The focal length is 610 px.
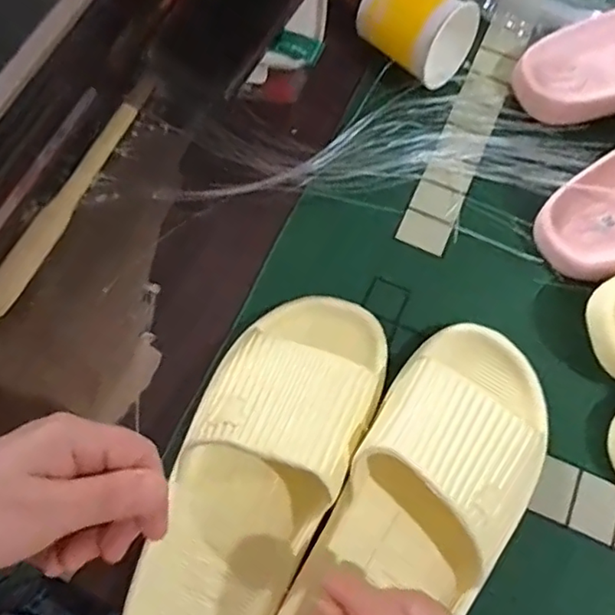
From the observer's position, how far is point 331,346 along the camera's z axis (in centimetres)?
41.4

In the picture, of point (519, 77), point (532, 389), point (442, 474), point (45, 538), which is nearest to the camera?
point (45, 538)

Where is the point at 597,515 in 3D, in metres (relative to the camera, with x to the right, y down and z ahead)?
(0.194, 0.139, 0.406)

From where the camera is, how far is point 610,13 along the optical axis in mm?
526

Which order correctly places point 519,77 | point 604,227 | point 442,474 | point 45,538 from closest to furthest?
point 45,538
point 442,474
point 604,227
point 519,77

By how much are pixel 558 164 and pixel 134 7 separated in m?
0.368

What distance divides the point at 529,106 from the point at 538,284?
0.538 feet

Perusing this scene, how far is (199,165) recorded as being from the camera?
51.3 centimetres

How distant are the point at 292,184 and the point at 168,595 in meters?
0.300

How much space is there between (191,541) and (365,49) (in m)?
0.451

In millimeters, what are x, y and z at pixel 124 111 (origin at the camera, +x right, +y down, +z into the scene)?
(-156, -167, 515)

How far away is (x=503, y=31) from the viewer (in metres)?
0.549

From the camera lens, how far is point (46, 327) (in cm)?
45.1

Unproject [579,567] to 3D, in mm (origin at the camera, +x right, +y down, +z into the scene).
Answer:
(178, 170, 399)

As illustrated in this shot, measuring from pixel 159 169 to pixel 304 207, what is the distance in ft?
0.422

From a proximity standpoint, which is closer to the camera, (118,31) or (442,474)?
(442,474)

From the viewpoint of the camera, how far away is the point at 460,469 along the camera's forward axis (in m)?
0.354

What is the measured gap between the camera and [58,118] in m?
0.453

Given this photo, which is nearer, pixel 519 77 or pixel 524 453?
pixel 524 453

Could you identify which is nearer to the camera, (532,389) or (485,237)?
(532,389)

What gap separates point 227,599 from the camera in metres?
0.367

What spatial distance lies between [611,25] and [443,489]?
1.425ft

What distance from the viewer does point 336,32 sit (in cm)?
56.2
